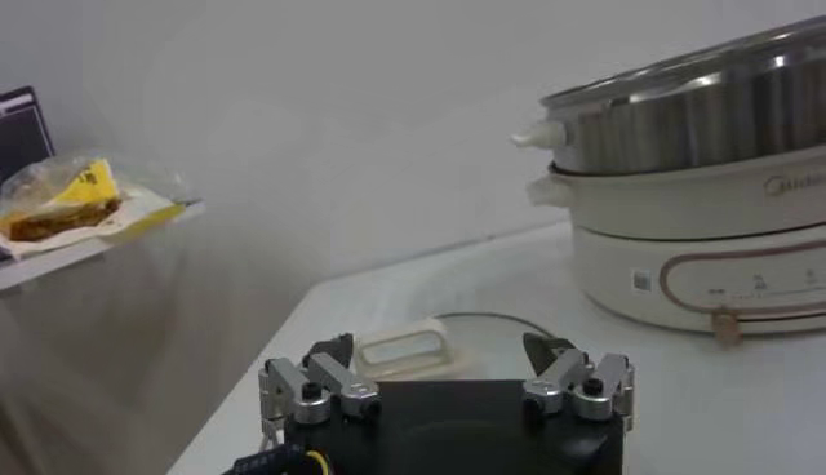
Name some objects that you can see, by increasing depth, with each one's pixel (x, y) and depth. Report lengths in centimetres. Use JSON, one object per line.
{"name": "stainless steel steamer pot", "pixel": [760, 94], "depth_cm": 27.5}
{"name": "white electric cooker", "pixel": [692, 186], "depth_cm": 31.2}
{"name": "white plastic handle", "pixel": [423, 343], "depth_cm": 39.1}
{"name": "white plastic handle", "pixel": [543, 134], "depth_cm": 40.3}
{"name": "white plastic handle", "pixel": [547, 190], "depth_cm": 43.2}
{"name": "plastic food bag", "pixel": [52, 203], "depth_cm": 47.8}

